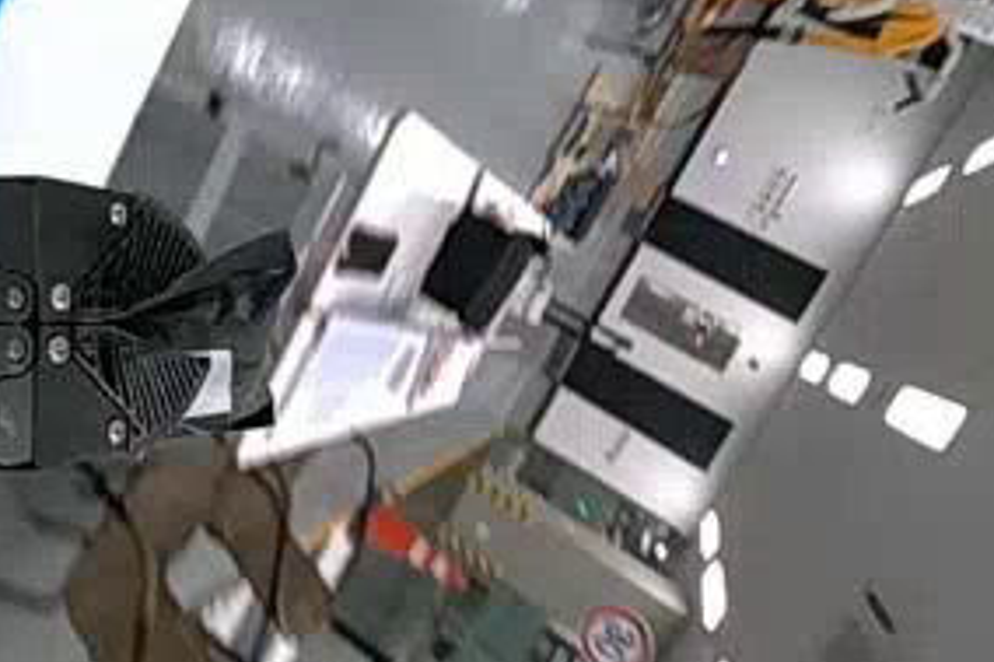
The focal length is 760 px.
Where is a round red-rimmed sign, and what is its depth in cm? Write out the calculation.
Position in the image: (614, 632)
Endpoints: (587, 627), (651, 655)
Span in the image = sqrt((651 - 587)**2 + (655 - 627)**2) = 70 px
Physical span ~ 41.5 cm
Depth = focal length * physical span / span in the image = 760 * 41.5 / 70 = 450.6 cm
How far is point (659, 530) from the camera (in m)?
8.80
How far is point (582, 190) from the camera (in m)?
5.12
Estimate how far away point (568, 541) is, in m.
7.48
